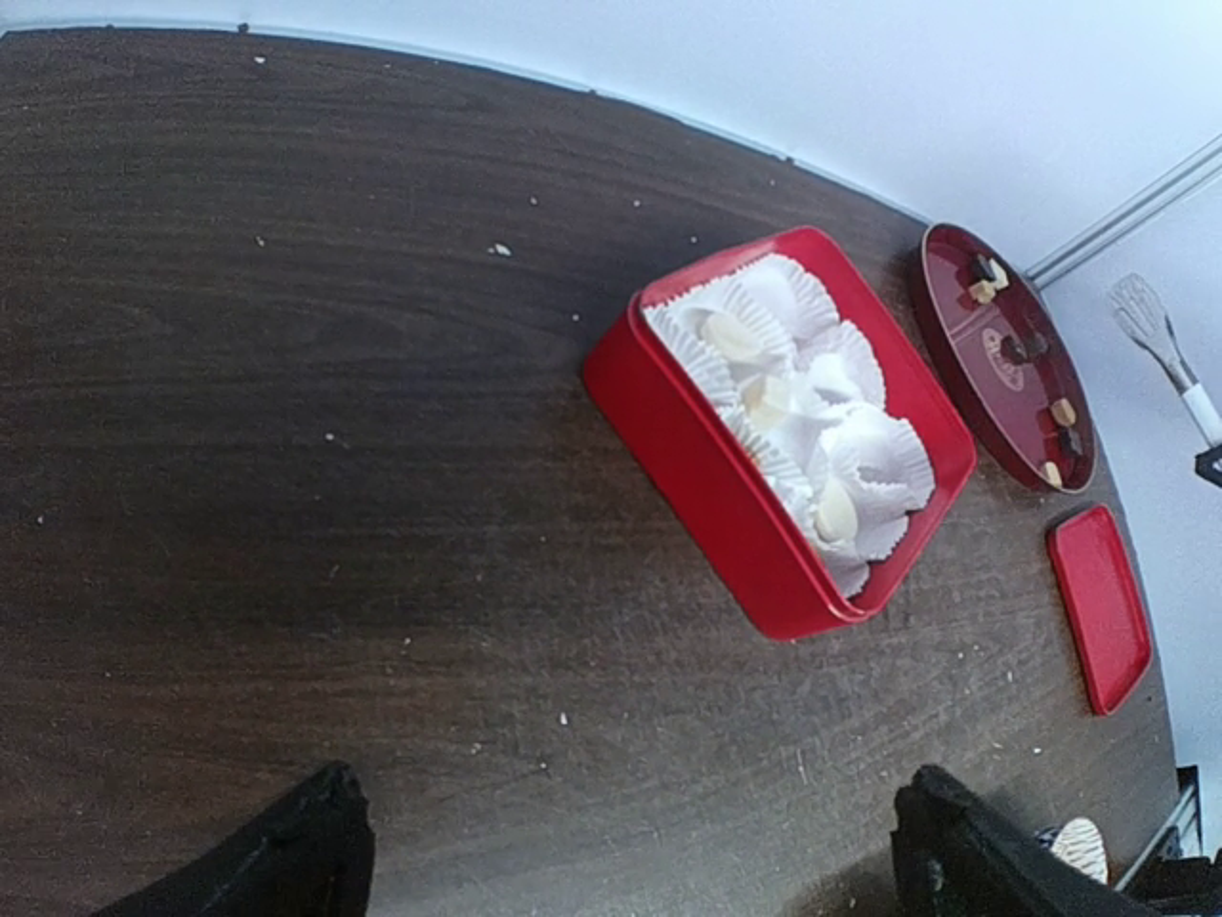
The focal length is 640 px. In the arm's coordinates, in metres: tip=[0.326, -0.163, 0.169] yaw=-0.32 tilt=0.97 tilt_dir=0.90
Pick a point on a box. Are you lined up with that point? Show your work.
Box: at (709, 461)
Spot straight below the gripper: (444, 781)
Error right in the picture ≈ 0.093 m
Error up in the picture ≈ 0.137 m
Picture right, in the arm's axes = (cos(yaw), sin(yaw)) = (cos(-0.32), sin(-0.32)) = (0.949, -0.315)
Picture up, in the arm's axes = (-sin(yaw), cos(yaw)) = (0.315, 0.949)
Move = error right × picture right + error up × picture up = 0.093 × (0.949, -0.315) + 0.137 × (0.315, 0.949) = (0.131, 0.101) m
New position = tip + move = (0.326, -0.163) + (0.131, 0.101) = (0.457, -0.062) m
Distance to move = √(0.131² + 0.101²) = 0.165 m
Lined up (within 0.02 m)? 0.165 ≥ 0.02, so no
